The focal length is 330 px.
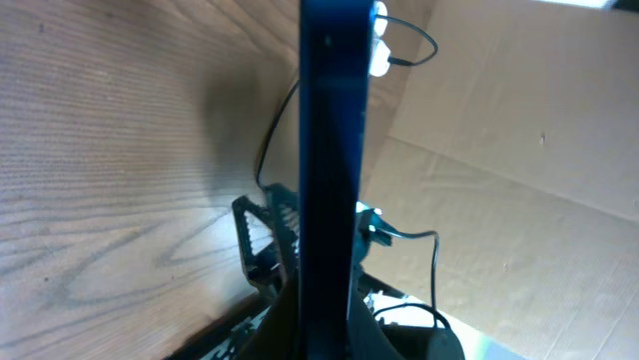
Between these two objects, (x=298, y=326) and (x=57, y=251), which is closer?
(x=298, y=326)

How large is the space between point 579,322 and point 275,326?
981 mm

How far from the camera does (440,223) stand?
0.895 meters

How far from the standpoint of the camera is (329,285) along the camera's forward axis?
0.065 metres

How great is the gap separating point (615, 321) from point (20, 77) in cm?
107.0

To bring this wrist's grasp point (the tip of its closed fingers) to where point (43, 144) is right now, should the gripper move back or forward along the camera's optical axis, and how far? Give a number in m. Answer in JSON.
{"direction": "forward", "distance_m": 0.100}

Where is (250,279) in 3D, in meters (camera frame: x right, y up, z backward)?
(-0.067, -0.092, -0.300)

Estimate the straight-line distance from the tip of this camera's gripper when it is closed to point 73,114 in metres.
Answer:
0.205

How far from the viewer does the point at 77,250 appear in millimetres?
242

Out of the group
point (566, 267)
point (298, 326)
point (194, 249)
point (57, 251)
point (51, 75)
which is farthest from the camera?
point (566, 267)

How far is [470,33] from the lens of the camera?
829 millimetres

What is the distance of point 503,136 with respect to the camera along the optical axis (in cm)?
81.2

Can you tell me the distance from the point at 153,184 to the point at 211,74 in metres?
0.110

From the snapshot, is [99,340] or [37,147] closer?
[37,147]

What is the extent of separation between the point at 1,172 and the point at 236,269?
1.056ft

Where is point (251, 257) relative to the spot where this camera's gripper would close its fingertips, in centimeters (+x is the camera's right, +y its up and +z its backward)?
(-7.0, -4.3, -23.1)

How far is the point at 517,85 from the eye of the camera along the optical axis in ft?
2.592

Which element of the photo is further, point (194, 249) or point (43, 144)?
point (194, 249)

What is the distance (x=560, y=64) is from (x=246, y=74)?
2.544 ft

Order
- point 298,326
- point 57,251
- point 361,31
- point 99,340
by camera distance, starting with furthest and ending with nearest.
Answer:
1. point 99,340
2. point 57,251
3. point 298,326
4. point 361,31

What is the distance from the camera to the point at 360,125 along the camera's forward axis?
2.09 inches

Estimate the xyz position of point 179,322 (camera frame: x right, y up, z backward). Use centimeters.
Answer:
(-17.6, -17.4, -39.6)

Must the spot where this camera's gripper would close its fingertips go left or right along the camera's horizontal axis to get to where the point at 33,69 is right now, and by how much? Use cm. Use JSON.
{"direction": "left", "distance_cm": 15.9}

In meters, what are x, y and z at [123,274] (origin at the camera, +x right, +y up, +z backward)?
(-0.179, -0.084, -0.289)

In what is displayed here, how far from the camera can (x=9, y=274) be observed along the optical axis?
208 millimetres

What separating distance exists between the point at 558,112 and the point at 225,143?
2.582 ft

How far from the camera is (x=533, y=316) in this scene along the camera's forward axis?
803 mm
